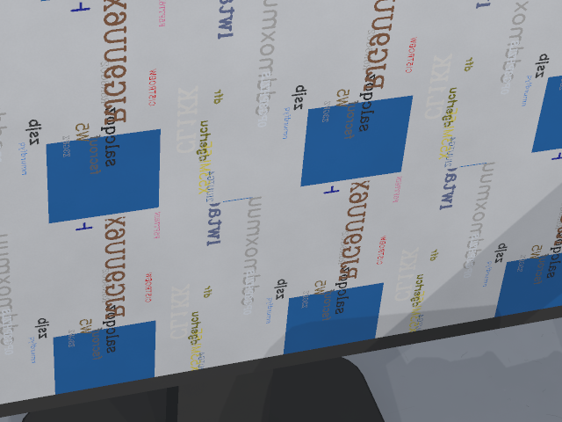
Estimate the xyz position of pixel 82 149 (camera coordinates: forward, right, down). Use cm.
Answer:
(72.7, -9.2, -2.8)

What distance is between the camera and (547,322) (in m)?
1.059

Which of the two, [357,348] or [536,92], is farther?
[357,348]

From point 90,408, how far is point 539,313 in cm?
27.9

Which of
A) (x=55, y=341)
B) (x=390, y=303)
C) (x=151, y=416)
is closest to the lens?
(x=55, y=341)

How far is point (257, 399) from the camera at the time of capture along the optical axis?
89.9 centimetres

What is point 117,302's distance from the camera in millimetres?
800

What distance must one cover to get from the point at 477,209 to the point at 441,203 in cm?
2.4

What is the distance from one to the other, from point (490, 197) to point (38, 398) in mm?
262

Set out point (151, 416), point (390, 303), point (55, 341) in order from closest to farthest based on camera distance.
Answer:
point (55, 341) < point (390, 303) < point (151, 416)

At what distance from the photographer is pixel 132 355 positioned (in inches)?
32.62

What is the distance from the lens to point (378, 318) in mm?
868

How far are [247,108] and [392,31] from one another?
3.05 inches

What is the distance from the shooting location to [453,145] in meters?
0.798

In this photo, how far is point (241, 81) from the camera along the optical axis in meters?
0.729

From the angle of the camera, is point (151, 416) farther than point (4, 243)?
Yes

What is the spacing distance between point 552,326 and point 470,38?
1.166 feet

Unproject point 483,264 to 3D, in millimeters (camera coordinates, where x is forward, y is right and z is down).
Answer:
(865, 112, 29)

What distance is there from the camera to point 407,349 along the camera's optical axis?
3.382 ft

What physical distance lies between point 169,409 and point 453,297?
178 mm

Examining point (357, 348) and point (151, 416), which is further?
point (151, 416)

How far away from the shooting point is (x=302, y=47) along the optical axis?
727mm

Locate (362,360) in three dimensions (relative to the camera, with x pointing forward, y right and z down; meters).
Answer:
(1.020, 0.053, 0.097)
